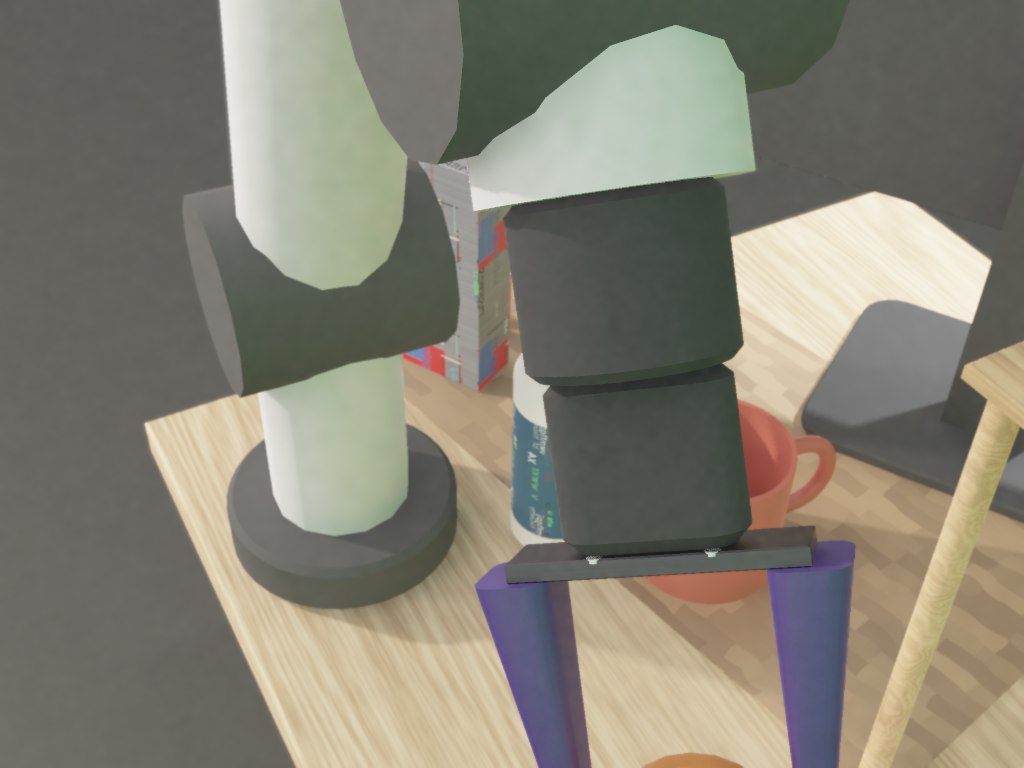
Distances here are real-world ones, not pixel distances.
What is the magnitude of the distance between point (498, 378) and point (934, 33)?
353 mm

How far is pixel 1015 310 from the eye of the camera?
773 millimetres

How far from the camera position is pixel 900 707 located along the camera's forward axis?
23.66 inches

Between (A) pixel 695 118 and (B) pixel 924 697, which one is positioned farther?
(B) pixel 924 697

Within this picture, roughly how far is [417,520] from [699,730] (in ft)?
0.641

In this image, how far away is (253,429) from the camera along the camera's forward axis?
0.849 meters

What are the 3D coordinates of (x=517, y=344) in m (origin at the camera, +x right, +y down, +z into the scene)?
(0.004, -0.028, 0.916)

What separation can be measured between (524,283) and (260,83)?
212 mm

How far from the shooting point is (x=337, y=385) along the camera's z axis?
2.169 feet

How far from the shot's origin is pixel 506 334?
0.880 meters

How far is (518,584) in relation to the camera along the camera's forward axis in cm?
37.6

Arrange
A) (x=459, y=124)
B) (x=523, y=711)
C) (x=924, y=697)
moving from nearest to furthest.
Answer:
(x=459, y=124) → (x=523, y=711) → (x=924, y=697)

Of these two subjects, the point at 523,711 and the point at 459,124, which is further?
the point at 523,711

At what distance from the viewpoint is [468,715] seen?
2.255ft

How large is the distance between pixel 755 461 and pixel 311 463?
262 mm

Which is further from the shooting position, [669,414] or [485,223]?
[485,223]

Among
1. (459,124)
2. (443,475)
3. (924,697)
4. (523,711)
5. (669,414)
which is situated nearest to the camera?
(459,124)

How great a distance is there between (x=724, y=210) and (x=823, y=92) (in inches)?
18.57

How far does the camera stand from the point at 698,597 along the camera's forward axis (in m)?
0.741

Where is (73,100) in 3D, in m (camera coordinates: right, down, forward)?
(-0.878, -0.568, 2.588)

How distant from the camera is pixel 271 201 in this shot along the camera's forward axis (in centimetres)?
56.7

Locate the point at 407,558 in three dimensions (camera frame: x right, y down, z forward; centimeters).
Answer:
(-5.9, 9.8, 72.7)

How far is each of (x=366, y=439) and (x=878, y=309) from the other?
0.429 metres
